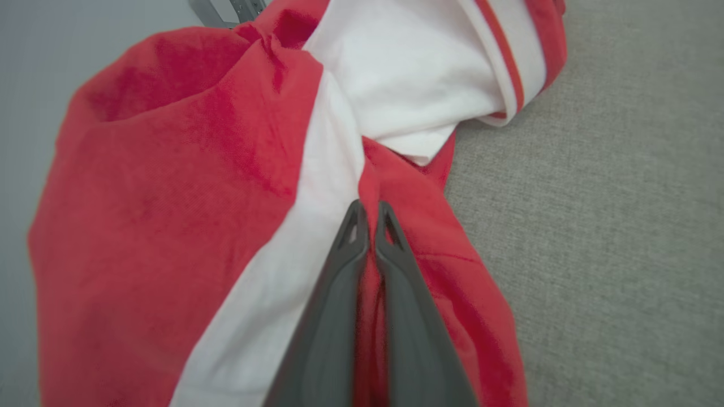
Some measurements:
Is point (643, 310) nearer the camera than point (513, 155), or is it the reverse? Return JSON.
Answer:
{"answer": "point (643, 310)"}
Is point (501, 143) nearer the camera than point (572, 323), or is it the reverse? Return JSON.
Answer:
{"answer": "point (572, 323)"}
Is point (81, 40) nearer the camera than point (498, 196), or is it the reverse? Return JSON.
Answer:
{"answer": "point (498, 196)"}
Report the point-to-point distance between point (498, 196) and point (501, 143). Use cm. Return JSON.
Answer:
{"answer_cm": 2.4}
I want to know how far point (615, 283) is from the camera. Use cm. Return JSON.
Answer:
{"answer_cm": 8.4}
